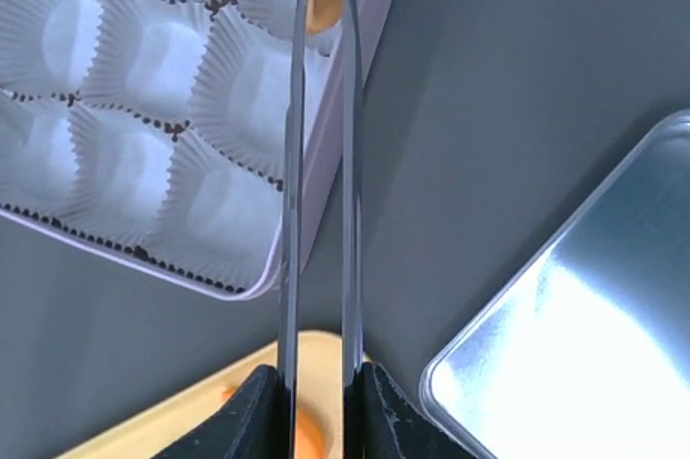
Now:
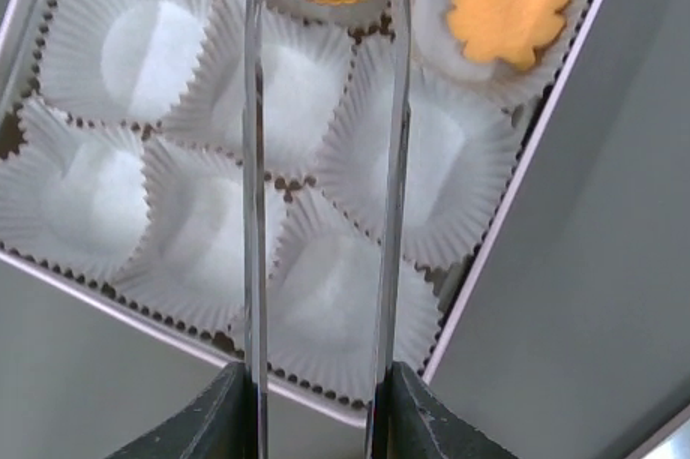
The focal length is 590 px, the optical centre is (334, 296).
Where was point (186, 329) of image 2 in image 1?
[113, 245]
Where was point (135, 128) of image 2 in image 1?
[62, 98]
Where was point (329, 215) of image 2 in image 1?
[211, 151]
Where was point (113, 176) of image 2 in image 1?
[61, 139]
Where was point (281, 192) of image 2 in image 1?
[170, 135]
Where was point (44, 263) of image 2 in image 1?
[7, 206]
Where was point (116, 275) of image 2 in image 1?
[62, 211]
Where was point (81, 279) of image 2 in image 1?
[36, 216]
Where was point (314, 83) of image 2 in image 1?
[200, 48]
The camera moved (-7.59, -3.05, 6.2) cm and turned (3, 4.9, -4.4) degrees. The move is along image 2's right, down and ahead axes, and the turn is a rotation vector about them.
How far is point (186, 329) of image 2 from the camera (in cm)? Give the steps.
Match in image 1: (113, 245)
Lens distortion: small
Corrected for the turn = (113, 245) rotated by (-3, -4.9, 4.4) degrees = (58, 255)
Shift in x = 58 - 186 = -128 px
Pixels from centre = 58 - 334 = -276 px
Depth = (focal length * move right - pixels from centre * move ahead) / shift = (590 * (-7.59) - (-276) * 6.2) / (-128) = (-4478.1 - (-1711.2)) / (-128) = -2766.9 / (-128) = 21.6 cm
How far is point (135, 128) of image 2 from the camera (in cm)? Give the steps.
Match in image 1: (62, 98)
Lens distortion: small
Corrected for the turn = (62, 98) rotated by (-3, -4.9, 4.4) degrees = (19, 101)
Shift in x = 19 - 135 = -116 px
Pixels from centre = 19 - 334 = -315 px
Depth = (focal length * move right - pixels from centre * move ahead) / shift = (590 * (-7.59) - (-315) * 6.2) / (-116) = (-4478.1 - (-1953)) / (-116) = -2525.1 / (-116) = 21.8 cm
